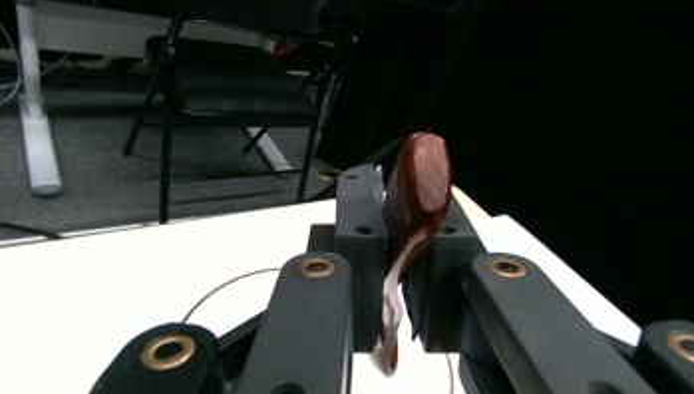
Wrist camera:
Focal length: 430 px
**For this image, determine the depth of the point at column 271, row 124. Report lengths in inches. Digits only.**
44.0

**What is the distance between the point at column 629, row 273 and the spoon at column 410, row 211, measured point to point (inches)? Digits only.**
47.1

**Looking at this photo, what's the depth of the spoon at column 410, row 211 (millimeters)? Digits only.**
77

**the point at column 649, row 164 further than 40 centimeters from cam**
yes

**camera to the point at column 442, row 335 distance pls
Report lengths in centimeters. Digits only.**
8.7

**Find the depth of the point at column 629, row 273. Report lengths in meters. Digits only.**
1.038

